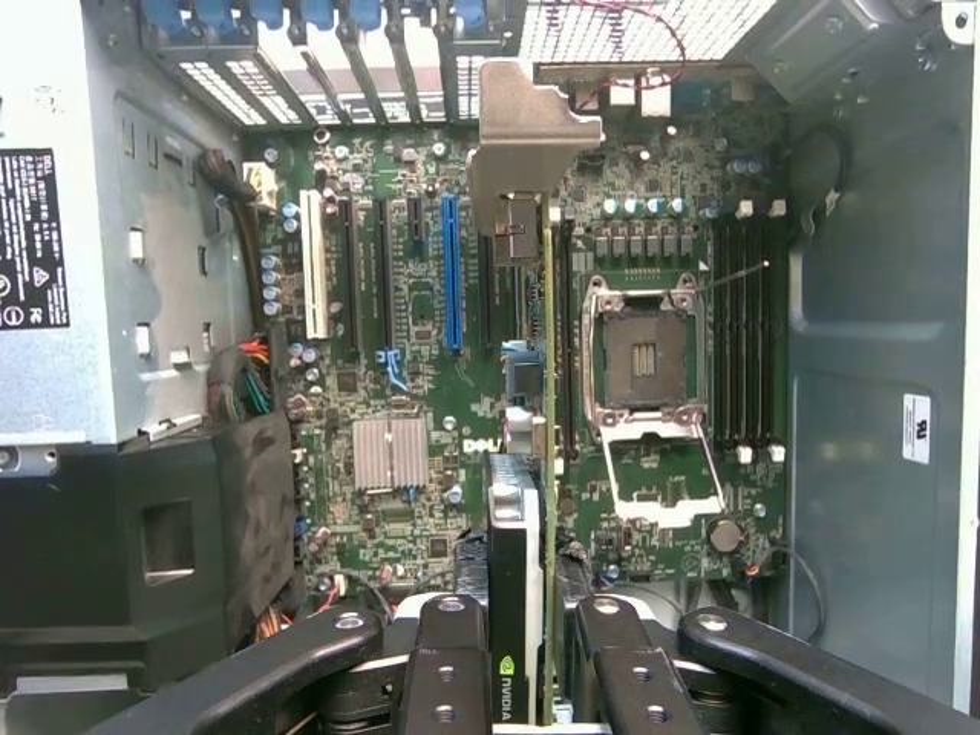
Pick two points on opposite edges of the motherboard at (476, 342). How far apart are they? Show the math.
Actual size ≈ 30.7 cm
Endpoints: (285, 353), (784, 326)
Size in pixels = √((784 - 285)² + (353 - 326)²) = 500 px
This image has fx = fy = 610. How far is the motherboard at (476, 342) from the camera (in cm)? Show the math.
Depth = focal length · actual size / size in pixels = 610 · 30.7 / 500 = 37.5 cm
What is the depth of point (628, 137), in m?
0.362
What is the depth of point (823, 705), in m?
0.079
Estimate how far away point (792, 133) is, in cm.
35.8
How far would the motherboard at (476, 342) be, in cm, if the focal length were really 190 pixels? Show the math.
Depth = focal length · actual size / size in pixels = 190 · 30.7 / 500 = 11.7 cm
